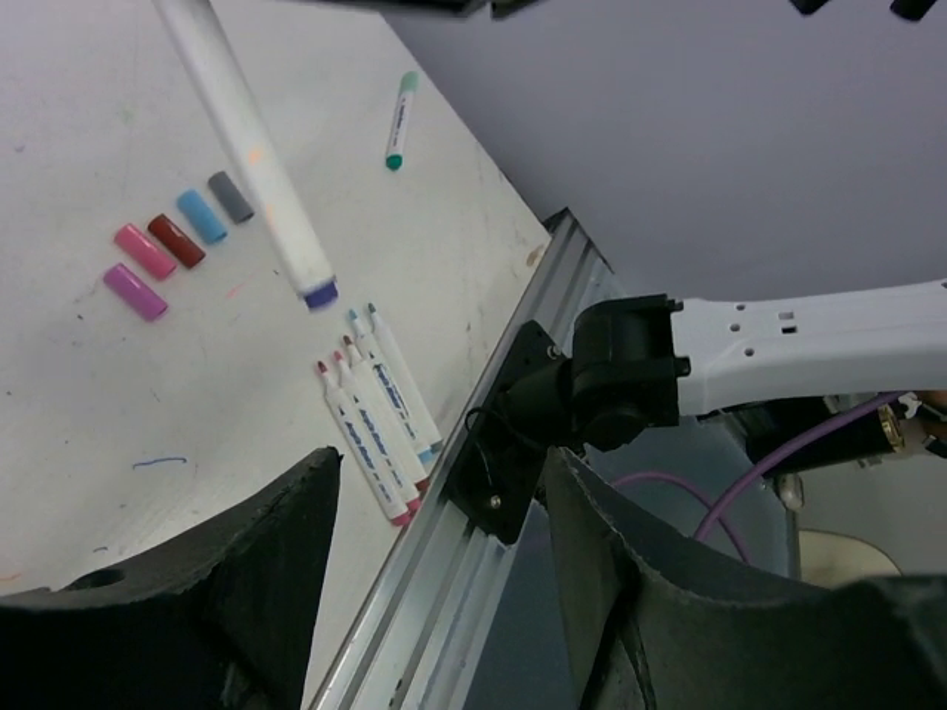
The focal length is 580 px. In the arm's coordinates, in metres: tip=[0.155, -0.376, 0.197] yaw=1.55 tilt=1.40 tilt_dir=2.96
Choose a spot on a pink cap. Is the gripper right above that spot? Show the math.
Pink cap: pixel (133, 243)
Spot straight below the gripper: (190, 552)
Gap right in the picture ≈ -0.065 m
Gap up in the picture ≈ 0.144 m
Picture right, in the arm's axes = (cos(yaw), sin(yaw)) = (cos(1.55), sin(1.55)) = (0.021, 1.000)
Picture up, in the arm's axes = (-sin(yaw), cos(yaw)) = (-1.000, 0.021)
Move = gap right · picture right + gap up · picture up = -0.065 · (0.021, 1.000) + 0.144 · (-1.000, 0.021) = (-0.145, -0.062) m
Target = tip + move = (0.155, -0.376) + (-0.145, -0.062) = (0.010, -0.438) m
Distance to move = √((-0.145)² + (-0.062)²) = 0.158 m
Lined up (within 0.02 m)? 0.158 ≥ 0.02, so no
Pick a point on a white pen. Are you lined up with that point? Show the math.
White pen: pixel (352, 429)
Spot straight below the gripper: (190, 552)
Gap right in the picture ≈ 0.076 m
Gap up in the picture ≈ 0.082 m
Picture right, in the arm's axes = (cos(yaw), sin(yaw)) = (cos(1.55), sin(1.55)) = (0.021, 1.000)
Picture up, in the arm's axes = (-sin(yaw), cos(yaw)) = (-1.000, 0.021)
Move = gap right · picture right + gap up · picture up = 0.076 · (0.021, 1.000) + 0.082 · (-1.000, 0.021) = (-0.080, 0.078) m
Target = tip + move = (0.155, -0.376) + (-0.080, 0.078) = (0.075, -0.298) m
Distance to move = √((-0.080)² + 0.078²) = 0.112 m
Lined up (within 0.02 m)? 0.112 ≥ 0.02, so no
